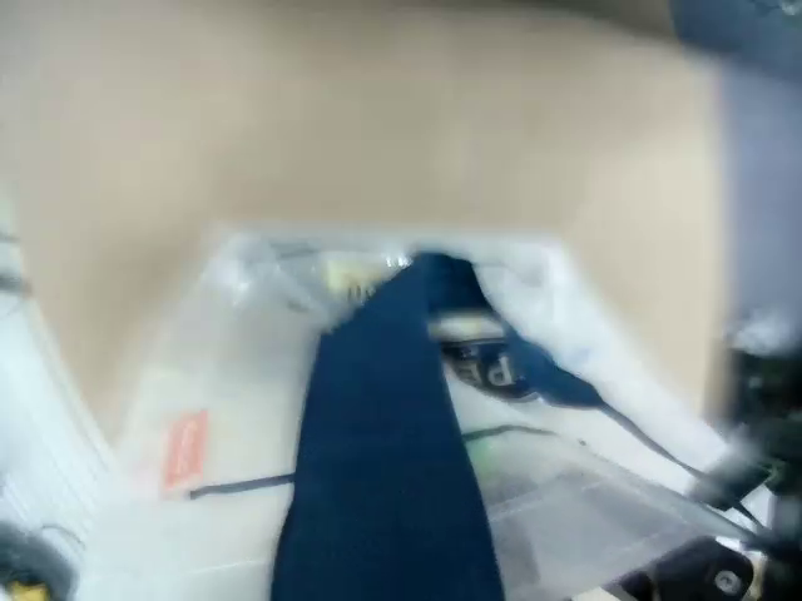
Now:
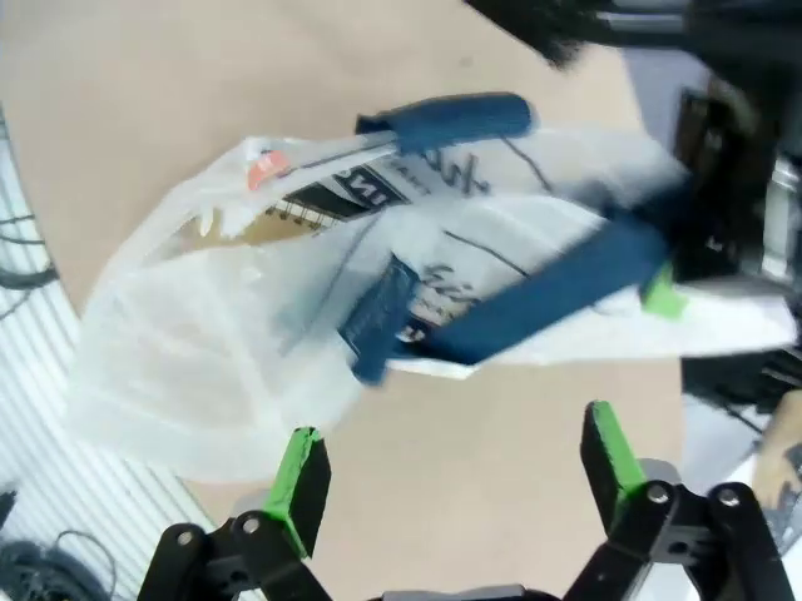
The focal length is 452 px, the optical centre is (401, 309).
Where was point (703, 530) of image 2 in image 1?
on the gripper
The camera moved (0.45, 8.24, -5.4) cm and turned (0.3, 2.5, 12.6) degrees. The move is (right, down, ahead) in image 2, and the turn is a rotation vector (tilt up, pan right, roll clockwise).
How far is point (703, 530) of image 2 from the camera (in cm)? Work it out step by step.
In image 1: it moves with the camera, so can't triangulate
Estimated depth ≈ 7.8 cm
